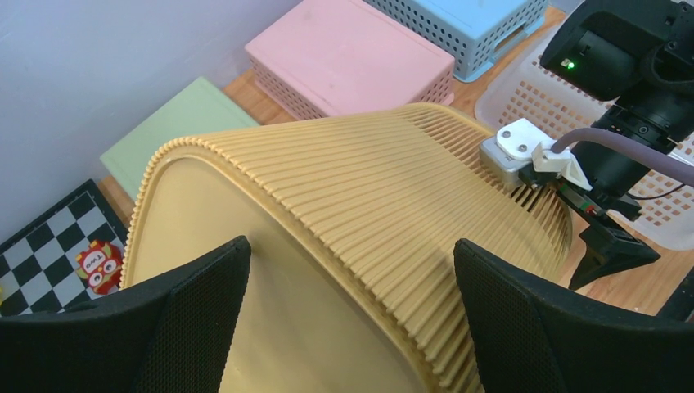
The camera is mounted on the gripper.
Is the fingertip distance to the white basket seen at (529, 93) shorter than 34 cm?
no
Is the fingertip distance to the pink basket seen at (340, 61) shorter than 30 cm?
no
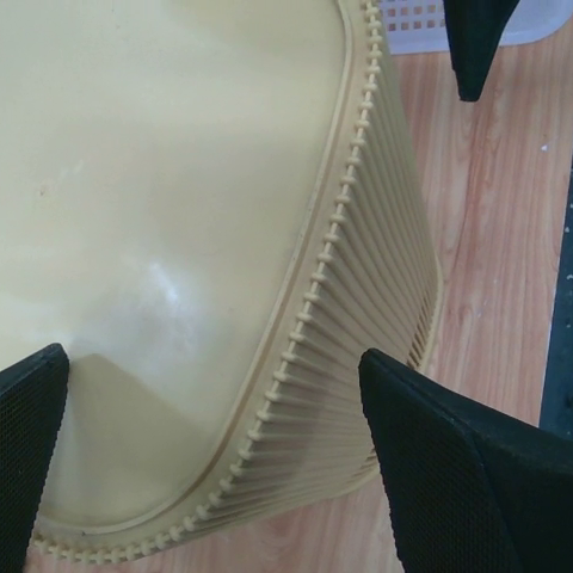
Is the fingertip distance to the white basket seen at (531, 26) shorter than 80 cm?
yes
